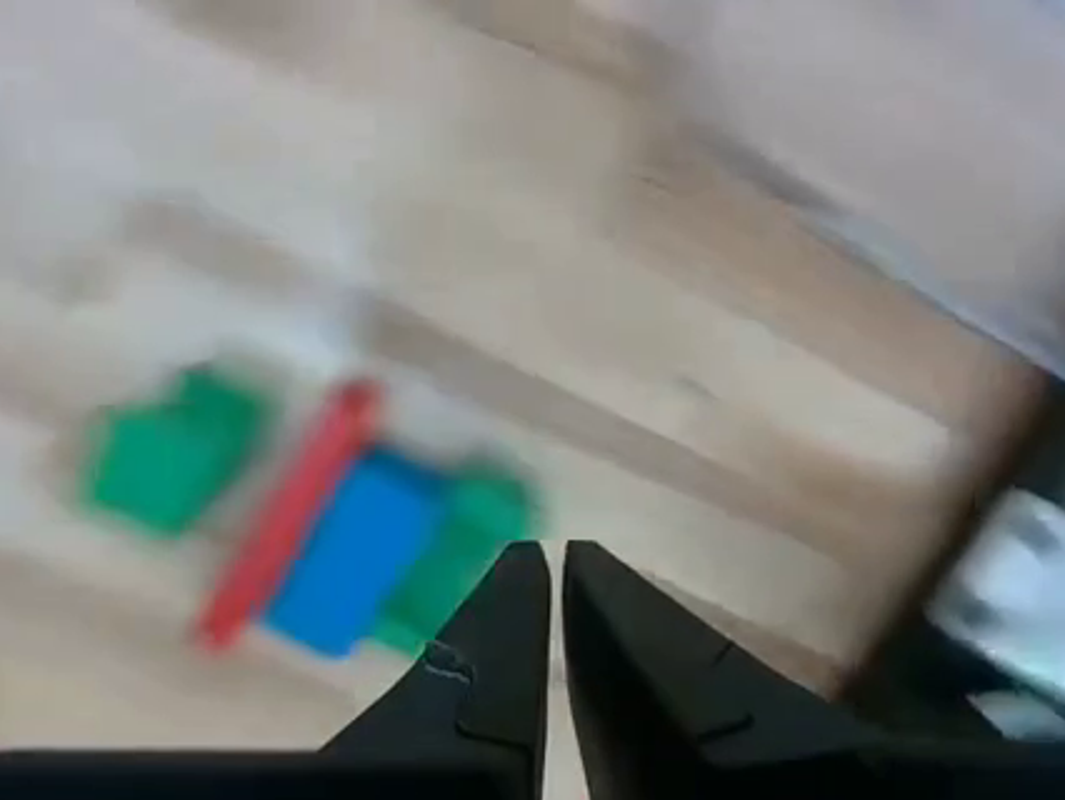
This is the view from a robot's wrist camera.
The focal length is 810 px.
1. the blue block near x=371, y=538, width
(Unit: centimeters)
2.9 cm
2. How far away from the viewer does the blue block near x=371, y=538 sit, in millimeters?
240 mm
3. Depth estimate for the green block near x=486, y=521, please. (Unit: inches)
9.6 in
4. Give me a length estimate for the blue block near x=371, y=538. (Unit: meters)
0.065 m
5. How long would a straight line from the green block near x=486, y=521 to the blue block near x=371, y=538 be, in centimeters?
3.4 cm
